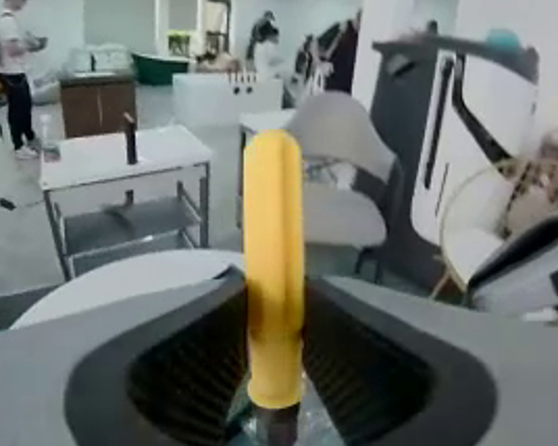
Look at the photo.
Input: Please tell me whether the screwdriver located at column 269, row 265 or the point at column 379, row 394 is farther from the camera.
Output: the screwdriver located at column 269, row 265
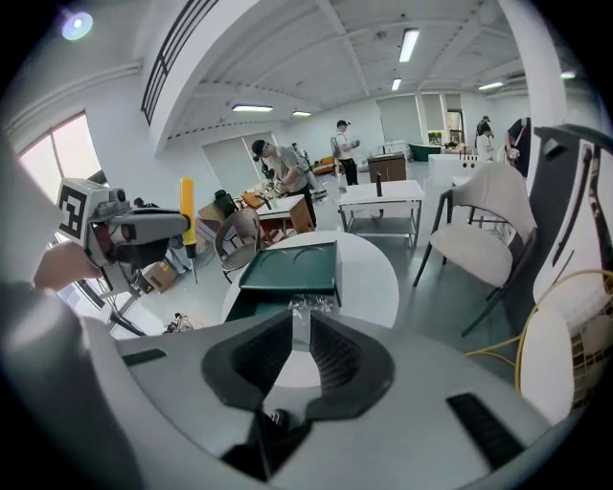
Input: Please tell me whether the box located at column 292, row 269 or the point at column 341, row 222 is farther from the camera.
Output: the point at column 341, row 222
